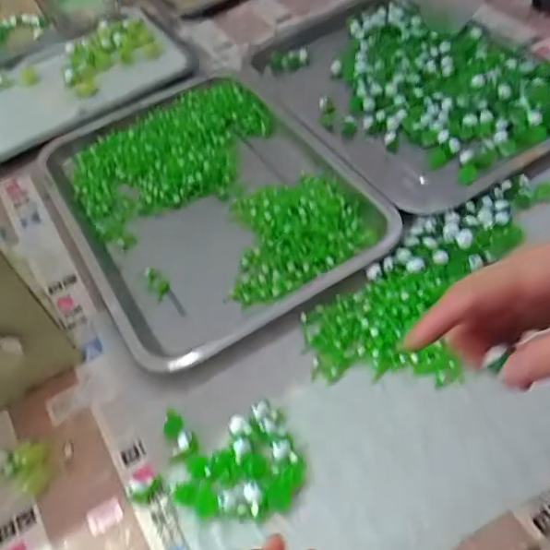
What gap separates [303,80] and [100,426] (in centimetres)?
47.9

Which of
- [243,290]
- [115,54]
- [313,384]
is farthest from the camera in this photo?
[115,54]

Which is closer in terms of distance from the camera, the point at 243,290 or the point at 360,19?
the point at 243,290

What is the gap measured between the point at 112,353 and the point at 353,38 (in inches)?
19.46

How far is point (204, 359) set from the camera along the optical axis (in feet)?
1.414

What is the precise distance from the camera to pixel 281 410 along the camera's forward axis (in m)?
0.413

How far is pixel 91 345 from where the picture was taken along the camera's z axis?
1.555 feet

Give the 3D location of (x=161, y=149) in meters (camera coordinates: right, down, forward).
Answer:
(-0.128, -0.141, 0.610)

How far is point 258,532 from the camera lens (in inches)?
14.04

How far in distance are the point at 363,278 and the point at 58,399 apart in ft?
0.887

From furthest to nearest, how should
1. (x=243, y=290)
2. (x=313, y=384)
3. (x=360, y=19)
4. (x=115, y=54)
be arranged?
(x=115, y=54) > (x=360, y=19) > (x=243, y=290) > (x=313, y=384)

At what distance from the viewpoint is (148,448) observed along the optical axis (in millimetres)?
404

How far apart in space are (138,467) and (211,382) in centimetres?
8.2

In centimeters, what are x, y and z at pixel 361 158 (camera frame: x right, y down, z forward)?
(10.1, -13.6, 63.7)

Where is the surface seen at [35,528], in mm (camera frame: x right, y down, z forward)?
(-167, 177, 380)

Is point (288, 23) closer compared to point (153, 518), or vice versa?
point (153, 518)

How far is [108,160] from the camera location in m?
0.610

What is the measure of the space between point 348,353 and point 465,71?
15.47 inches

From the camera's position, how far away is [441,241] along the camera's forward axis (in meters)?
0.478

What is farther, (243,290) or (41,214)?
(41,214)

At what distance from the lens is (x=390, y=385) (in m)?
0.416

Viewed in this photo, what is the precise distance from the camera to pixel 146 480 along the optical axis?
38.8 centimetres

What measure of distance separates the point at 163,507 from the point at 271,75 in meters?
0.515
